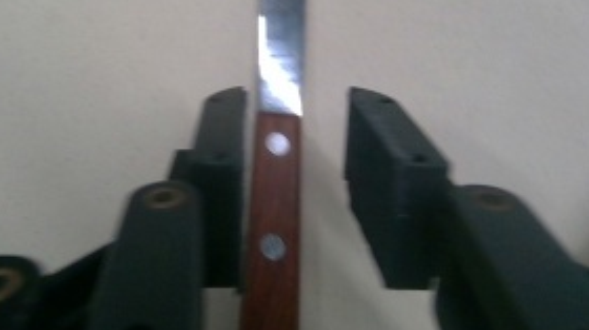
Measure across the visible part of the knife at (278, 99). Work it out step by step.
Real size ≈ 1.2 cm
Opposite edges: (257, 99), (301, 100)
Size in pixels = √((301 - 257)² + (100 - 99)²) = 44 px
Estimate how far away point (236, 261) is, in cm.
7.8
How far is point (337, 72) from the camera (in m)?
0.14
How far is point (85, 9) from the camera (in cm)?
16.0
